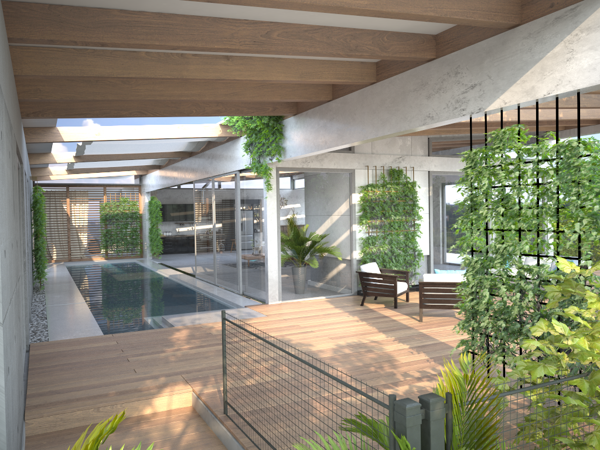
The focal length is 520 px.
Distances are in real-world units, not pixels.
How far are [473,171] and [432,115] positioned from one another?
88 centimetres

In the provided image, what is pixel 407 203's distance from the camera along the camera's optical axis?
11.4m

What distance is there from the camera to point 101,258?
21.4 m

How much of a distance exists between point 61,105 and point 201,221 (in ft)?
23.2

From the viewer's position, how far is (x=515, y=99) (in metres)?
4.74

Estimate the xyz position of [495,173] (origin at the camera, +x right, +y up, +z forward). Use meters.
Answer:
(1.89, 0.50, 5.01)

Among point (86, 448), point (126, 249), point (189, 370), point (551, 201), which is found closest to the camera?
point (86, 448)

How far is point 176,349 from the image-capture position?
678 cm

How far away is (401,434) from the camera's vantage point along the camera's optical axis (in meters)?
2.13

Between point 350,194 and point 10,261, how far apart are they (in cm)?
821

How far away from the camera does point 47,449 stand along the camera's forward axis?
4312mm

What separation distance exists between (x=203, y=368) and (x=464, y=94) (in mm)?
4114

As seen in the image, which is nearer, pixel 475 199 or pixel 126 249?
pixel 475 199

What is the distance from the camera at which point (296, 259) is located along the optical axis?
1034cm

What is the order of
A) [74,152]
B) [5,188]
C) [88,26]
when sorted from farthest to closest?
1. [74,152]
2. [88,26]
3. [5,188]

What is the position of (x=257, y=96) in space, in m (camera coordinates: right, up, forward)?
(-0.59, 1.77, 7.17)

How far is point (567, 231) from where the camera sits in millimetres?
4265

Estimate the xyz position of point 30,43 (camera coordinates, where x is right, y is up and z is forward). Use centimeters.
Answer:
(-209, 141, 403)

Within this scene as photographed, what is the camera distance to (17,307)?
400 cm

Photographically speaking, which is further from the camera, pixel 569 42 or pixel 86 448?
pixel 569 42

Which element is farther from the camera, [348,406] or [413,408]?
[348,406]

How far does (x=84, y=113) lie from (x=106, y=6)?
347 cm

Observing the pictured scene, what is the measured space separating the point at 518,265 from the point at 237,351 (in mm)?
3573
